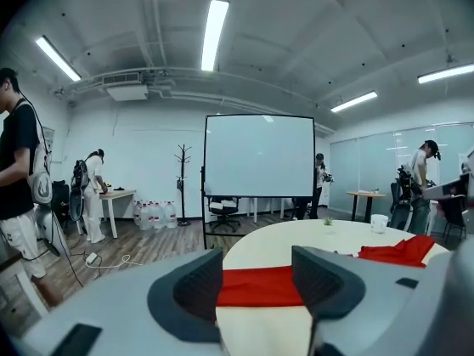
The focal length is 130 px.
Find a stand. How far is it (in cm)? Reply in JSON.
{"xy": [182, 222], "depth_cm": 256.6}
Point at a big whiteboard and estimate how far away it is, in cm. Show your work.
Pixel: (256, 155)
Endpoints: (259, 115), (259, 196)
Span in pixels = 196 - 115 = 81 px
Physical span ~ 87.3 cm
Depth = focal length * physical span / span in pixels = 130 * 87.3 / 81 = 140.1 cm
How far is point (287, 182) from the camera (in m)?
1.32
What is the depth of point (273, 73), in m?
2.66
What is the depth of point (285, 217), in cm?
321.2
